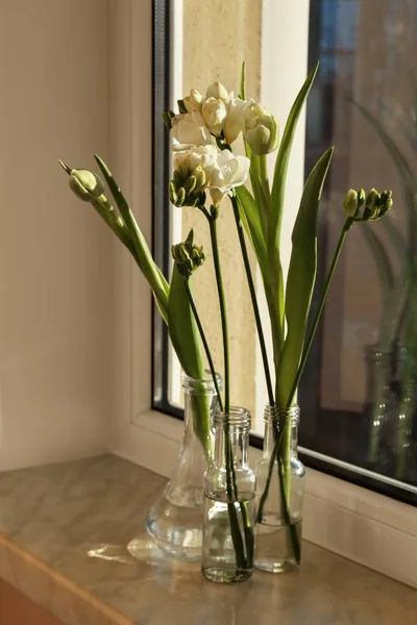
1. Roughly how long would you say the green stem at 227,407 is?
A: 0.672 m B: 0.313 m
B
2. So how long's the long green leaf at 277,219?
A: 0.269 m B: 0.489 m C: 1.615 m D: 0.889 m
A
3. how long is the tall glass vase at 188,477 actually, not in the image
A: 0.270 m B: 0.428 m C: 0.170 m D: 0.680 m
C
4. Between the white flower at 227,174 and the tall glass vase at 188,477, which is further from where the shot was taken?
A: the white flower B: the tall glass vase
B
